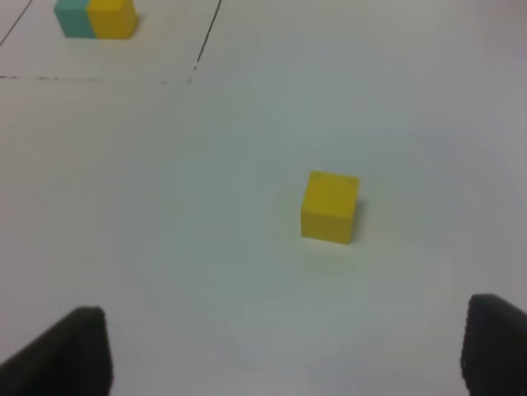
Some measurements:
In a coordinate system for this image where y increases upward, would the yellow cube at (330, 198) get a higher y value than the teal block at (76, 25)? No.
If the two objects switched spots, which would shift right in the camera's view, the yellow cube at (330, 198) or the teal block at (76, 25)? The teal block.
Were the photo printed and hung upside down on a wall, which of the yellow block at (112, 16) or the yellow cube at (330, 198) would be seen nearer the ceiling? The yellow cube.
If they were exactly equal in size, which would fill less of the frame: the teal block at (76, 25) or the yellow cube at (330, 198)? The teal block.
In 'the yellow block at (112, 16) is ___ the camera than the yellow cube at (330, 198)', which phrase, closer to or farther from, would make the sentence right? Farther from.
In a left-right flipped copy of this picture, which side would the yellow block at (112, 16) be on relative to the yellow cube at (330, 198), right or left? Right.
